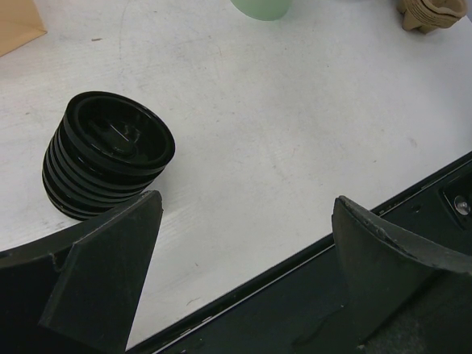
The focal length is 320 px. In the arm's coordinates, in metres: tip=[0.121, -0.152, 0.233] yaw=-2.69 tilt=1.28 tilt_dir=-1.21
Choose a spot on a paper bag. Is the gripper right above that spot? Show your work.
Paper bag: pixel (22, 27)
Going straight down, the gripper lands at: (192, 250)
Error right in the picture ≈ -0.213 m
Error up in the picture ≈ 0.228 m
Picture right, in the arm's axes = (cos(yaw), sin(yaw)) = (cos(-2.69), sin(-2.69)) = (-0.900, -0.436)
Picture up, in the arm's axes = (-sin(yaw), cos(yaw)) = (0.436, -0.900)
Move = error right · picture right + error up · picture up = -0.213 · (-0.900, -0.436) + 0.228 · (0.436, -0.900) = (0.291, -0.112) m
Target = tip + move = (0.121, -0.152) + (0.291, -0.112) = (0.412, -0.264) m
Length of the move = √(0.291² + (-0.112)²) = 0.312 m
Lined up (within 0.02 m)? 0.312 ≥ 0.02, so no
